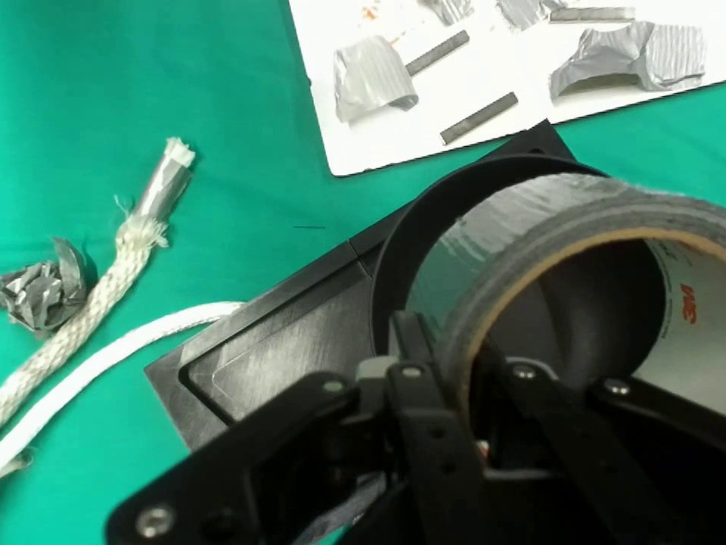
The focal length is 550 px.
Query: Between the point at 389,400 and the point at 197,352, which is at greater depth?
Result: The point at 197,352.
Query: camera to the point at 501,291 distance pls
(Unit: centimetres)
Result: Roughly 13.3 cm.
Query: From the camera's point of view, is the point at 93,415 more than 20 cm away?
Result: Yes.
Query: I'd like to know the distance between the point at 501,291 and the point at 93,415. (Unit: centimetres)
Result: Roughly 34.3 cm.
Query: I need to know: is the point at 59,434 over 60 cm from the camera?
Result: No.
